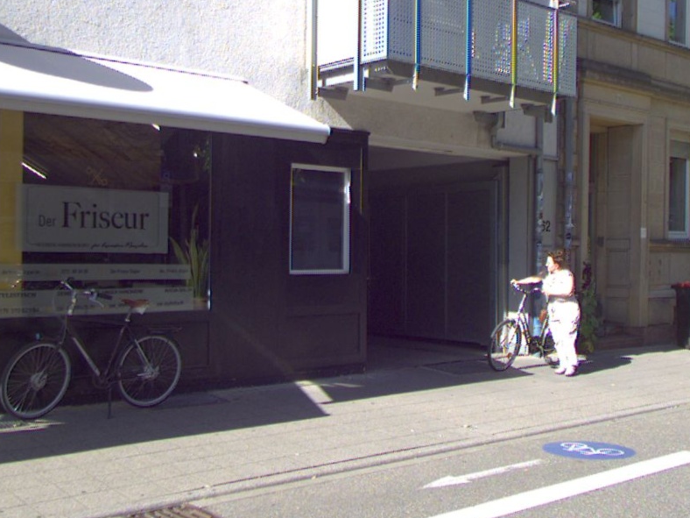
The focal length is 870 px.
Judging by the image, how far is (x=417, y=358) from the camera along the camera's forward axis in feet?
37.9

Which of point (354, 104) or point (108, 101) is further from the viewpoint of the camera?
point (354, 104)

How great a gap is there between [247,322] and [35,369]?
2428mm

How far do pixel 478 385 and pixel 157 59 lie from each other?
4.89m

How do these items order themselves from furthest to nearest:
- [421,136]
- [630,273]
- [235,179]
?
[630,273] > [421,136] > [235,179]

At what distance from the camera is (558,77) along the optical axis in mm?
10565

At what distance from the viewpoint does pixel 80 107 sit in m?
6.38

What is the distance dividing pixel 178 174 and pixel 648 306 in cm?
880

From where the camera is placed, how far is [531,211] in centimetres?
1263

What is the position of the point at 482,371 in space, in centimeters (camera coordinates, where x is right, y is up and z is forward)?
(168, -132, 1080)

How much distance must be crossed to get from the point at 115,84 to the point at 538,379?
6.11m

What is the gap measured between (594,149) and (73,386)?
8968mm

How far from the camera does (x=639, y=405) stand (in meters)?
9.41

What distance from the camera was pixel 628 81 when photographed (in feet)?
45.5

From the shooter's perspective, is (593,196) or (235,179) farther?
(593,196)

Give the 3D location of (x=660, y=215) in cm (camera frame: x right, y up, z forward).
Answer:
(520, 71, 1481)

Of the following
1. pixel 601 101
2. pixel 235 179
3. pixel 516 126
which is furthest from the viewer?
pixel 601 101

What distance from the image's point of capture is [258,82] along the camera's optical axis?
933 cm

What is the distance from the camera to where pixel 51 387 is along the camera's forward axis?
7.63 meters

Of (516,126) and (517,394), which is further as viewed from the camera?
(516,126)

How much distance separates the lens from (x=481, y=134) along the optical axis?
1177 centimetres

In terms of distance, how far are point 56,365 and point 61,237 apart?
1.12 m

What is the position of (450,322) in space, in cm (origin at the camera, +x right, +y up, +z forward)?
(162, -95, 1361)
